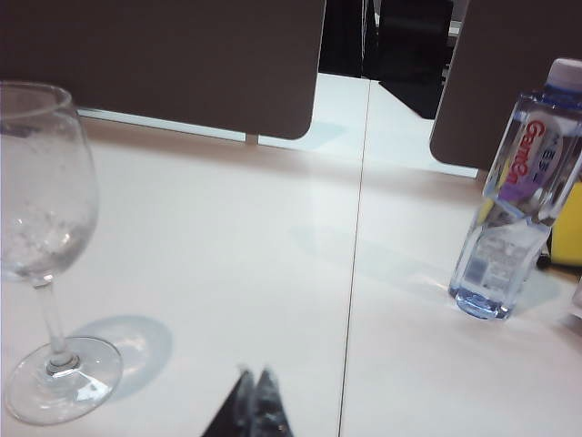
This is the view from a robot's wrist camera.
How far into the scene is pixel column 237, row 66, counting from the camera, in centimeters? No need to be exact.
Around 66 centimeters.
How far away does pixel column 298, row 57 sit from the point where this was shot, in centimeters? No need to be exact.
Roughly 64 centimeters.
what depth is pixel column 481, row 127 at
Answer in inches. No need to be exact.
26 inches, roughly.
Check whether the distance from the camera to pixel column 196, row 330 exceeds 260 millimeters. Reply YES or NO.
YES
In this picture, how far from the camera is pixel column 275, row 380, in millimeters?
I'd estimate 311 millimeters.
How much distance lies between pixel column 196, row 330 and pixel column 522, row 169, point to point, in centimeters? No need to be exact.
Estimated: 29 centimeters.
